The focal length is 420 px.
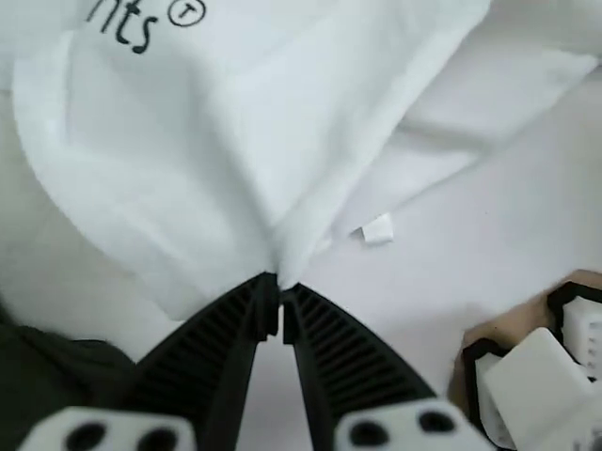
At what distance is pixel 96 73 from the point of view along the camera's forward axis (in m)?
0.169

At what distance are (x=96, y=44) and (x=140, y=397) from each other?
147mm

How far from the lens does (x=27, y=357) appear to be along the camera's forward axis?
0.660 feet

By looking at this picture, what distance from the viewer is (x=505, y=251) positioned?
218 millimetres

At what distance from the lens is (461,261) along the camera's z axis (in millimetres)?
221

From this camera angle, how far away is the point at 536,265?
221 mm

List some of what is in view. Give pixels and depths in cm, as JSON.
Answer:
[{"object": "dark cloth", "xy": [46, 366], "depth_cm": 20.6}]

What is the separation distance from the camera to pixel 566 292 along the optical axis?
0.227 metres

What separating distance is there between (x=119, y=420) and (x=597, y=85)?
8.63 inches

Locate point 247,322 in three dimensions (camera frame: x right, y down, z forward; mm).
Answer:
(-13, 24, 106)

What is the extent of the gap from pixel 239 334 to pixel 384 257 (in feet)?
0.443

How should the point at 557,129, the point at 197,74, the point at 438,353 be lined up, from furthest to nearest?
the point at 438,353, the point at 557,129, the point at 197,74

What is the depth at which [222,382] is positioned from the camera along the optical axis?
0.085m

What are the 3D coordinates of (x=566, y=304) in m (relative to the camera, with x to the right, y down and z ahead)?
(0.142, 0.042, 0.228)

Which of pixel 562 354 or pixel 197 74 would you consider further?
pixel 562 354

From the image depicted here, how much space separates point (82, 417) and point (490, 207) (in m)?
0.194

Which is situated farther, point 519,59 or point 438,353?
point 438,353

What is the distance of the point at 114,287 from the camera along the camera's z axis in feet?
0.756
